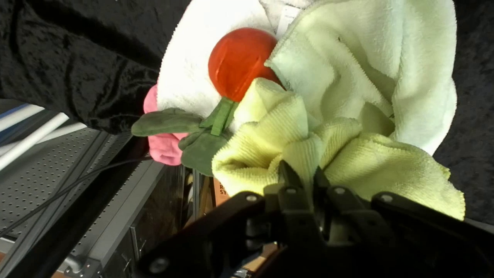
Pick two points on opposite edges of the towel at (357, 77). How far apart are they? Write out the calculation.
True size ≈ 14.1 cm
Edge pixels: (278, 77), (451, 77)
Size in pixels = 451 − 278 = 173 px
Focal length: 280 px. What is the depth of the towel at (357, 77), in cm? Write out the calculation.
Depth = focal length × true size / size in pixels = 280 × 14.1 / 173 = 22.8 cm
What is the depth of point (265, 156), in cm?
17.6
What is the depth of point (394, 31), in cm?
21.7
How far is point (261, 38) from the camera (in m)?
0.25
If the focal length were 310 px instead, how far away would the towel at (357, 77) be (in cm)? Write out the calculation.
Depth = focal length × true size / size in pixels = 310 × 14.1 / 173 = 25.3 cm
